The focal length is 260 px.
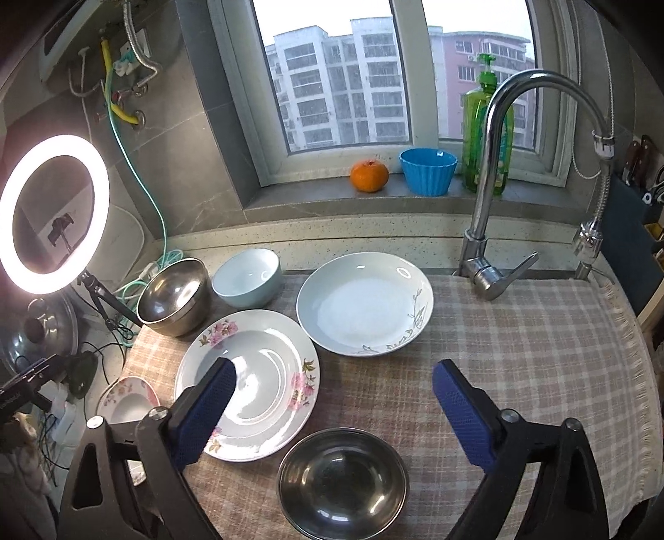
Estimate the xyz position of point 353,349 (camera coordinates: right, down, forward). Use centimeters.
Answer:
(2.4, 7.3, 30.0)

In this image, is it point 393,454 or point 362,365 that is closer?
point 393,454

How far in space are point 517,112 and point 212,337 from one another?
2.623ft

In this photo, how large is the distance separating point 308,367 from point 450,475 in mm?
203

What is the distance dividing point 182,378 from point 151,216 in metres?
0.527

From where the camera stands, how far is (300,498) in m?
0.173

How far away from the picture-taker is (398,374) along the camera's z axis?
28.3 cm

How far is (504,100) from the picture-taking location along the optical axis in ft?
0.558

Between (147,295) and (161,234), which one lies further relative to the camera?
(161,234)

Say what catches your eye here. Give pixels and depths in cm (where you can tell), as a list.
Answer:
- checked cloth (540, 353): 25.2 cm
- big window (345, 79)

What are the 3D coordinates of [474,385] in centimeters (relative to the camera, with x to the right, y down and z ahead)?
(16.5, 11.3, 25.1)

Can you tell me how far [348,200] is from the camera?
18.92 inches

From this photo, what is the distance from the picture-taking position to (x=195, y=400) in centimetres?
7.5

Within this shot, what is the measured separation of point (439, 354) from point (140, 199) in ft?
2.546

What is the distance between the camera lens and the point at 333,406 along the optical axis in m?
0.269

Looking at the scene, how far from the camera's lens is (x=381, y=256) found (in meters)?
0.388

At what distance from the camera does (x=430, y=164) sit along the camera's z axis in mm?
458

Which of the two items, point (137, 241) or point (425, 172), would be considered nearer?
point (425, 172)
